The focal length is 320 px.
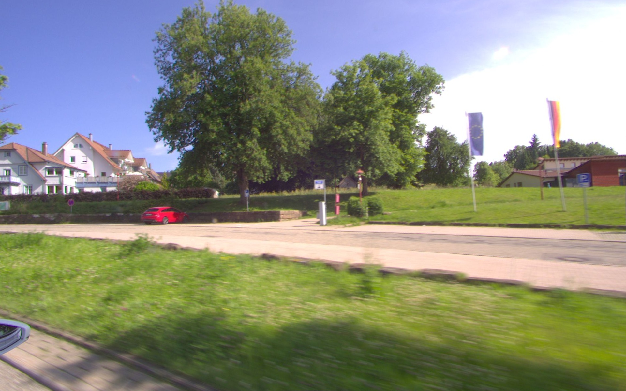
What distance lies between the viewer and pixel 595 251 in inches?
409

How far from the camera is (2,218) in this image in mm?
30602

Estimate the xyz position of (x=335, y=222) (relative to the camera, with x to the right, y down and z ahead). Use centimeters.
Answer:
(151, 140, 2215)

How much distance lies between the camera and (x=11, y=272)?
5.80m

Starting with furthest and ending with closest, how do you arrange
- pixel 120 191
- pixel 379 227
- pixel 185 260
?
pixel 120 191, pixel 379 227, pixel 185 260

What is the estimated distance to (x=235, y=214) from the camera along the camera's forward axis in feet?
94.4

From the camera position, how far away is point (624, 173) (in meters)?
51.2

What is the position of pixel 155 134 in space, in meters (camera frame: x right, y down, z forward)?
(-15.41, -6.32, 31.29)

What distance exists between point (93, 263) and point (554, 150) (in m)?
24.5

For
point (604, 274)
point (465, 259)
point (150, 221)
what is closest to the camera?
point (604, 274)

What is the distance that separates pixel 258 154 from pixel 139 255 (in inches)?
799

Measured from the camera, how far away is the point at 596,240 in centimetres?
1290

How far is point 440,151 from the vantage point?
68.6m

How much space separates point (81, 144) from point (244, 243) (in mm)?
72466

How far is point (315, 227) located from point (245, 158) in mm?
9434

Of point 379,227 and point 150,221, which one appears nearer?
point 379,227

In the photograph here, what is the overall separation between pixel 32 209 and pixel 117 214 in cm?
815

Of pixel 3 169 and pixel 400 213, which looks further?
pixel 3 169

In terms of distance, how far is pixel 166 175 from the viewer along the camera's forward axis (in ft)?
250

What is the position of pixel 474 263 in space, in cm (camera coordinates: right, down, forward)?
(414, 153, 824)

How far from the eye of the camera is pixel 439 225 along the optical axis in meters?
21.2

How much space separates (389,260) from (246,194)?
22.2 meters

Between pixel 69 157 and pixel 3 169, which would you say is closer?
pixel 3 169
